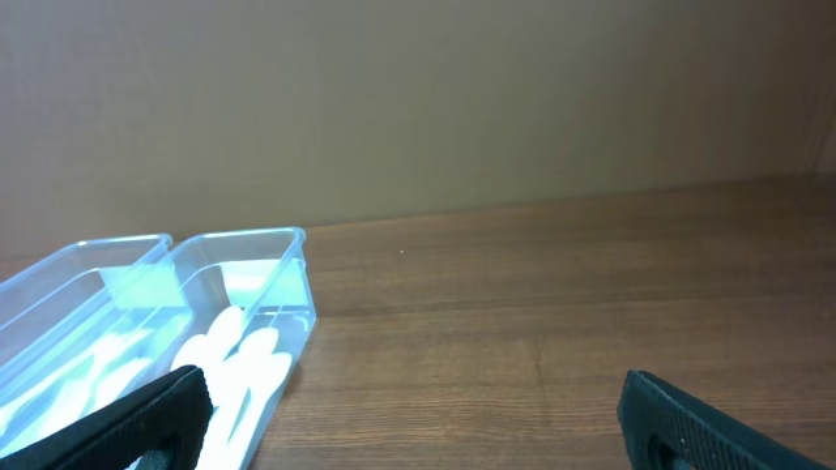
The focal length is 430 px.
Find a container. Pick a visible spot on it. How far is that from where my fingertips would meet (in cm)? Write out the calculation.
Where the fingertips would meet: at (413, 388), depth ≈ 9.5 cm
Container: at (230, 269), depth ≈ 43.9 cm
Forward = object depth - fingertip depth = 43.9 - 9.5 = 34.4 cm
Right of the fingertips ≈ -19.1 cm
Down from the fingertips ≈ 0.3 cm
Distance = sqrt(forward^2 + right^2 + down^2) = sqrt(34.4^2 + (-19.1)^2 + 0.3^2) = 39.3 cm
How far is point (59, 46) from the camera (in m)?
0.548
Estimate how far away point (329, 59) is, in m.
0.545
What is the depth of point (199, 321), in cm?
46.3
